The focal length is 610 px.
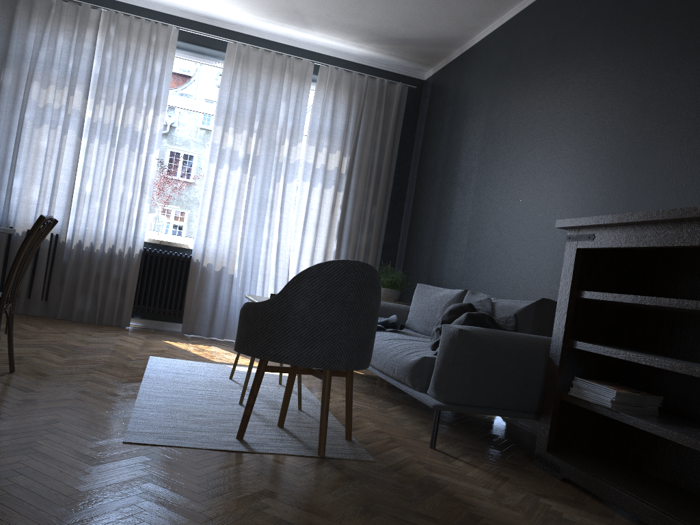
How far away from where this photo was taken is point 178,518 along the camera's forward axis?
1.68 meters

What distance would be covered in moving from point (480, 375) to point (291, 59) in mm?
4075

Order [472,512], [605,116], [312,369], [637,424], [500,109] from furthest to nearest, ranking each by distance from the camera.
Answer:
[500,109]
[605,116]
[312,369]
[637,424]
[472,512]

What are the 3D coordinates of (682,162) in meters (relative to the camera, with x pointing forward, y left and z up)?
(2.83, -1.55, 0.51)

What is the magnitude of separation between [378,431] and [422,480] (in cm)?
72

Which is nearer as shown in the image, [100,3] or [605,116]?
[605,116]

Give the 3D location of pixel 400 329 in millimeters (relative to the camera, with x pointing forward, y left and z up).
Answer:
(4345, -360, -408)

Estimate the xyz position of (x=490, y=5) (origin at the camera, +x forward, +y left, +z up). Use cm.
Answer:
(468, -108, 206)

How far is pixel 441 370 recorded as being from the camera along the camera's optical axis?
2.88 meters

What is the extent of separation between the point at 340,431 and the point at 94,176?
3.67 meters

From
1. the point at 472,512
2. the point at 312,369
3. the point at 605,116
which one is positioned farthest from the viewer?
the point at 605,116

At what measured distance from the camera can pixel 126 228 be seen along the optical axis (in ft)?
17.9

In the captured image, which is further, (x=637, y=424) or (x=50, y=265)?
(x=50, y=265)

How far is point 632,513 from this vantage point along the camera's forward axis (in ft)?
7.36

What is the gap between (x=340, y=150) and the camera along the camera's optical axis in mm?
5992

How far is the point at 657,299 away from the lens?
2.33 metres

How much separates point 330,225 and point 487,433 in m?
3.06

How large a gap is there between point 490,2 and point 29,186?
4120 millimetres

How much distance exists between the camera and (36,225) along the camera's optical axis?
2.81m

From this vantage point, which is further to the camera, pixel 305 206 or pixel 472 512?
pixel 305 206

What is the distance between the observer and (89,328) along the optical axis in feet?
16.7

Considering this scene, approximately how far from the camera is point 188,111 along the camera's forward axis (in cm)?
597

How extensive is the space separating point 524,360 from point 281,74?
3.99 m
